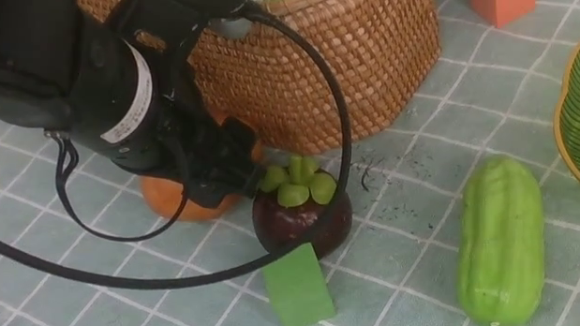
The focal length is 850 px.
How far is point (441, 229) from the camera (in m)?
0.553
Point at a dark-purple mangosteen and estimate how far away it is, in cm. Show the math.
Position in the image: (298, 189)
Endpoints: (254, 199), (351, 212)
Apparent size = √((351 − 254)² + (212 − 199)²) = 98 px
True size ≈ 6.3 cm
Distance = focal length × true size ÷ apparent size = 850 × 6.3 ÷ 98 = 54.6 cm
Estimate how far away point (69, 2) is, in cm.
36.4
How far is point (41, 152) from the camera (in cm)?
70.5
